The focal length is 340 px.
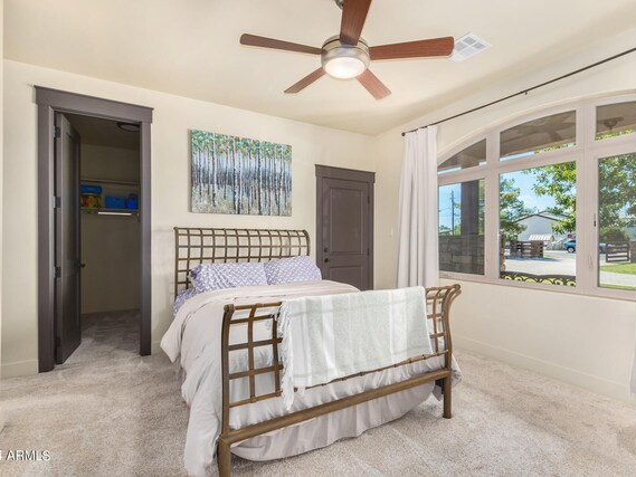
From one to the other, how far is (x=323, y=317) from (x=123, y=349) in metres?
3.08

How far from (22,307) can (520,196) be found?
4.97 metres

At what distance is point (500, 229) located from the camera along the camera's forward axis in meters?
3.61

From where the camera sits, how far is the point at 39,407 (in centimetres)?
255

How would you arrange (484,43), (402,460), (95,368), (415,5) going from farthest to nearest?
(95,368) > (484,43) > (415,5) > (402,460)

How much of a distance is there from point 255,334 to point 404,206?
10.0 feet

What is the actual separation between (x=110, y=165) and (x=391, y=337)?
572 cm

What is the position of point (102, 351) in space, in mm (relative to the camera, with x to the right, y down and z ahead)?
(-2360, 1241, 3770)

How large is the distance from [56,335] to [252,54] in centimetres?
326

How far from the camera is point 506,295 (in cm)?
344

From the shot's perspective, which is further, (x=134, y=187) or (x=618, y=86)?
(x=134, y=187)

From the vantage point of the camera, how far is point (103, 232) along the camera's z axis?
5.75 metres

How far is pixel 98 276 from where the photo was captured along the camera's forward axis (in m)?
5.70

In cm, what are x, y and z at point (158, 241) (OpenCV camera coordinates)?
(-175, 4, 376)

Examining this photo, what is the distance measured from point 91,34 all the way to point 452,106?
3634mm

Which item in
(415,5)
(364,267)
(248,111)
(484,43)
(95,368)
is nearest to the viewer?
(415,5)

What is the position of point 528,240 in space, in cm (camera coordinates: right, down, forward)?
(215, 2, 335)

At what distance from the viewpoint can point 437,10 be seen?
92.4 inches

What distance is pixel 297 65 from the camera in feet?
10.3

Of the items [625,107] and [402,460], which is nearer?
[402,460]

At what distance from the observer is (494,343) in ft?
11.5

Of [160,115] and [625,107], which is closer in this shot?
[625,107]

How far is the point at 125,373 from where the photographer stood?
124 inches
